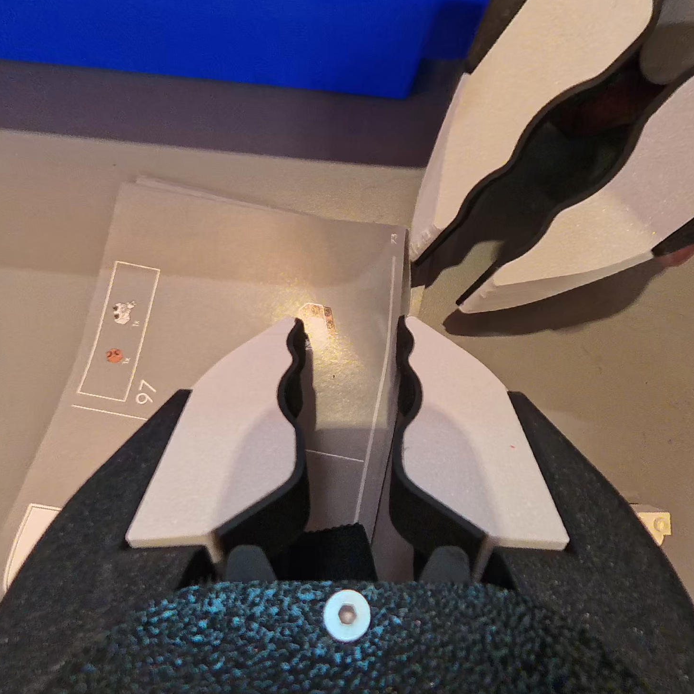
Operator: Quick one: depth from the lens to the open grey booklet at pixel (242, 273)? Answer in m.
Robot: Close to 0.161 m.
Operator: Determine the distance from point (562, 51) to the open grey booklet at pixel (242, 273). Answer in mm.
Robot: Somewhere around 124 mm.
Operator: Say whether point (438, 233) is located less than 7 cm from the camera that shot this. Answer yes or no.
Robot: No
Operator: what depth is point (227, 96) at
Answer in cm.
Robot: Point (227, 96) sits about 16.9 cm away.
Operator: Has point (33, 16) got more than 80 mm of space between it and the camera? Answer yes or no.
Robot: Yes
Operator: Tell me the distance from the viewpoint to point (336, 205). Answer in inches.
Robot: Its depth is about 6.5 in.
